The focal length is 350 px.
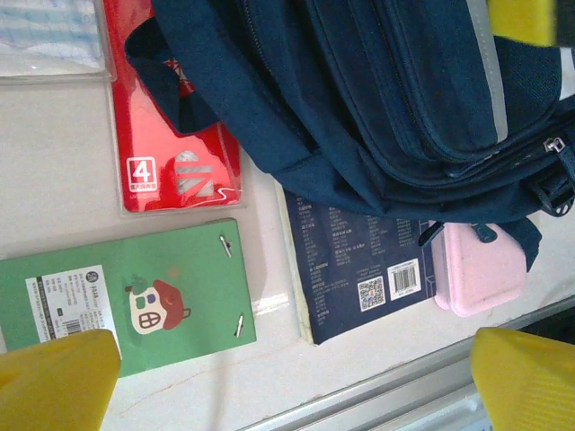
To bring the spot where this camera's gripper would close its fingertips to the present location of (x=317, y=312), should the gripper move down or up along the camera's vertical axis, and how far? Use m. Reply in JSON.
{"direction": "down", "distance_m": 0.041}

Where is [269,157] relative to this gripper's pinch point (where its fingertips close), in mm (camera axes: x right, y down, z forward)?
(-13, -68, 116)

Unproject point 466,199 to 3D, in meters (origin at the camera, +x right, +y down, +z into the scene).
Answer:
(0.125, -0.010, 0.246)

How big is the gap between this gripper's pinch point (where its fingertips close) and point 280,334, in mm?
194

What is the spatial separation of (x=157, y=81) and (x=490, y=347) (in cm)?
22.3

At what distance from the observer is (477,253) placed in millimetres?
301

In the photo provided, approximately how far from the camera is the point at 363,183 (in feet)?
0.69

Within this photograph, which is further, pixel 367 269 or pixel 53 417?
pixel 367 269

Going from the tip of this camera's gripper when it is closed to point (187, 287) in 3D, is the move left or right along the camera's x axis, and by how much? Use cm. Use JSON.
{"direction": "left", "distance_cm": 6.9}

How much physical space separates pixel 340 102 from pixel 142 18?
0.14 metres

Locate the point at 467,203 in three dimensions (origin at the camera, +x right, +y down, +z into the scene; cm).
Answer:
(12.5, -0.7, 24.5)

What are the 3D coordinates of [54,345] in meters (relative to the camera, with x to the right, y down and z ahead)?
(-0.055, 0.031, 0.082)

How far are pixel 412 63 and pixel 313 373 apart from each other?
24.1 cm

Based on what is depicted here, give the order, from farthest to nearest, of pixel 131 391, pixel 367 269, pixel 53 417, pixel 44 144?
pixel 367 269 → pixel 131 391 → pixel 44 144 → pixel 53 417

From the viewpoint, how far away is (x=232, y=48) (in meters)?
0.18

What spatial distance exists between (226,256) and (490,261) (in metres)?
0.23

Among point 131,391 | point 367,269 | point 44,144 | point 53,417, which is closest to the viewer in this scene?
point 53,417

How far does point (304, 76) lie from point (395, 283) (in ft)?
0.63

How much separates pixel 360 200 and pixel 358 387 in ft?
0.59

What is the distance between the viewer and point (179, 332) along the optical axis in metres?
0.24

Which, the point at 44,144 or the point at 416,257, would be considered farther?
the point at 416,257

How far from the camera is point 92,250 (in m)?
0.22

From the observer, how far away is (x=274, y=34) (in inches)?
6.96

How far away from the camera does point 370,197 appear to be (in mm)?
215

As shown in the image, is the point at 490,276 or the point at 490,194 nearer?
the point at 490,194

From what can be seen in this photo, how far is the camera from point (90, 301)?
0.710ft

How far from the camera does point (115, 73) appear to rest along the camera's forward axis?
0.719 feet
